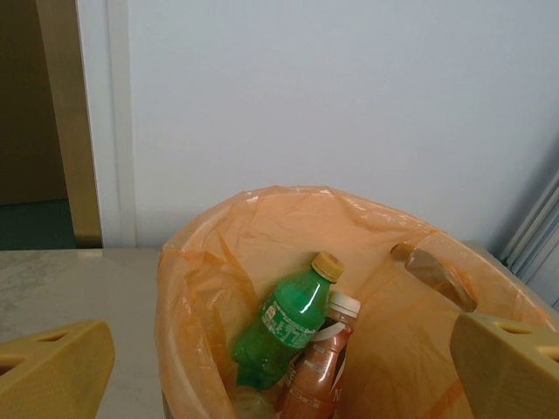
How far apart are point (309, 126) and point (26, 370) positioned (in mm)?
604

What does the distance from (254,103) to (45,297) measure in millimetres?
457

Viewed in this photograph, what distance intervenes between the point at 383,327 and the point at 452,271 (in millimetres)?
102

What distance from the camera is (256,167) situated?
2.141 feet

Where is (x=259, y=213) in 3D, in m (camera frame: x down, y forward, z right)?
(0.006, 0.312, -0.015)

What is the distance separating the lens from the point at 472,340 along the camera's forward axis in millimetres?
84

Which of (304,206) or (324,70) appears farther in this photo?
(324,70)

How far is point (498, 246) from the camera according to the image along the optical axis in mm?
919

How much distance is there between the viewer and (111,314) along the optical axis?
521 millimetres

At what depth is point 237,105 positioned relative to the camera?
581mm

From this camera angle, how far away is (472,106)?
68.5 centimetres

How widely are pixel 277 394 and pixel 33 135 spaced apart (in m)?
1.98

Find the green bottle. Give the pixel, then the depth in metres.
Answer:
(293,327), 0.334 metres

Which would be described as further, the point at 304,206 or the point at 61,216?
the point at 61,216

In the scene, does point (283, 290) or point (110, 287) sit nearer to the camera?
point (283, 290)

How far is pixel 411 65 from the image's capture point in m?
0.61

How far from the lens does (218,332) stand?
0.34m

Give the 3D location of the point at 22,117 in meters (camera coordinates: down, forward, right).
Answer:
(-0.452, 1.693, -1.276)
